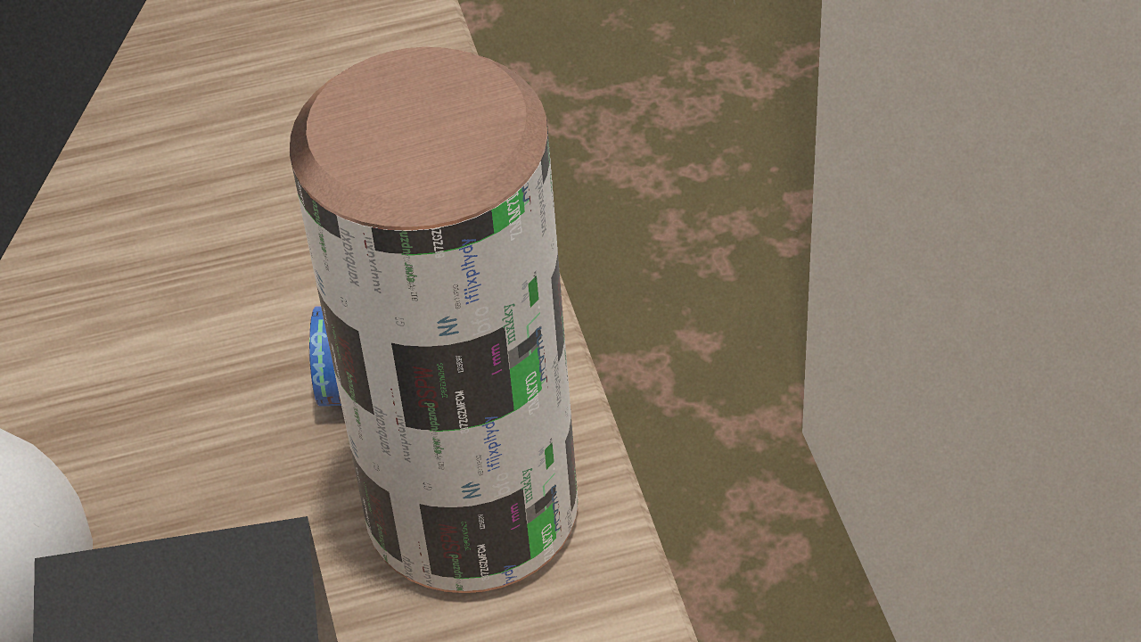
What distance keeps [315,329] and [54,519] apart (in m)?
0.093

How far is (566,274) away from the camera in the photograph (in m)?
1.765

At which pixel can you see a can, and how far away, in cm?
(443, 310), 43.9 cm

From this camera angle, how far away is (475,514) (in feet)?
1.611

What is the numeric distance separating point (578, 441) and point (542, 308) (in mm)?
97

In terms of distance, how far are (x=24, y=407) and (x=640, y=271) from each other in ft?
3.988

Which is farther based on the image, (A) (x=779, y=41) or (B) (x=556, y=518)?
(A) (x=779, y=41)

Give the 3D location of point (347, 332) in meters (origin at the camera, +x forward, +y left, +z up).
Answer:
(0.454, 0.047, -0.002)

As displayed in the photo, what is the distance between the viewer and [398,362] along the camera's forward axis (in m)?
0.452

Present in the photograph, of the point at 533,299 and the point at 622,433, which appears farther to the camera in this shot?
the point at 622,433

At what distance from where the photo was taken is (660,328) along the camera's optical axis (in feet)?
5.642

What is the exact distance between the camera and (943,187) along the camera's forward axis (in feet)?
3.875

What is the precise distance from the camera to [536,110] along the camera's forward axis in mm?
438

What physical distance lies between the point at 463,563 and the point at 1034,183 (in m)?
0.610

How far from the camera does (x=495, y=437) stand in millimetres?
473

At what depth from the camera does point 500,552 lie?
50.4 cm

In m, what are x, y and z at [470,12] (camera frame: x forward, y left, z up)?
(1.995, 0.094, 0.288)

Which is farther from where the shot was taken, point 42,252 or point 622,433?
point 622,433
